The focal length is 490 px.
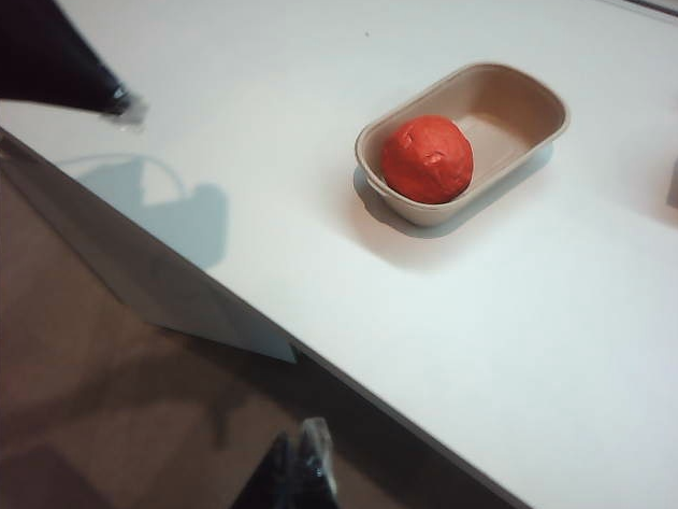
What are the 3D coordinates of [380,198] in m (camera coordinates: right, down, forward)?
(0.038, -0.050, 0.439)

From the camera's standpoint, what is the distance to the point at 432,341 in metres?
0.364

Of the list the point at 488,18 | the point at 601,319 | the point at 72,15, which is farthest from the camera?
the point at 72,15

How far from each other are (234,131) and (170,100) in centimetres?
8.9

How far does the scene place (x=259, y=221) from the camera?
432mm

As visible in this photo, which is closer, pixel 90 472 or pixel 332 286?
pixel 332 286

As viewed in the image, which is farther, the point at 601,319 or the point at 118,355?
the point at 118,355

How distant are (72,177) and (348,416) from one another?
2.572 feet

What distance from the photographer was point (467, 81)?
0.458 metres

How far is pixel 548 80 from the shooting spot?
511 millimetres

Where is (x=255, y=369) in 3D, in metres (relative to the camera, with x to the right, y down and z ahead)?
(-0.194, 0.267, 1.139)

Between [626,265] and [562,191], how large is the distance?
8.4 cm

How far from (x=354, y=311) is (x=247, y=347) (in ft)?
2.477

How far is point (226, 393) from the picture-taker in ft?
3.654

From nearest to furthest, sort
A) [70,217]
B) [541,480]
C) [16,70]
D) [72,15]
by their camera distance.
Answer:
[16,70] → [541,480] → [72,15] → [70,217]

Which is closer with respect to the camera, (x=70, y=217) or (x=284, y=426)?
(x=70, y=217)

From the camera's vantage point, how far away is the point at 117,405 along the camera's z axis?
1116 millimetres

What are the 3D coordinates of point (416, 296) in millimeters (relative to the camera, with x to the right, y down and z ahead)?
(61, 33, 385)

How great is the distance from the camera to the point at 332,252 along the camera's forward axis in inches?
16.17

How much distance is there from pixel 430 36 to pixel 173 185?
33.4 cm

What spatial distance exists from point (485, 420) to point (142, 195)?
1.141 ft

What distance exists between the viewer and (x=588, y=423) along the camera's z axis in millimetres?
328

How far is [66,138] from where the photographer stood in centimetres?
49.8
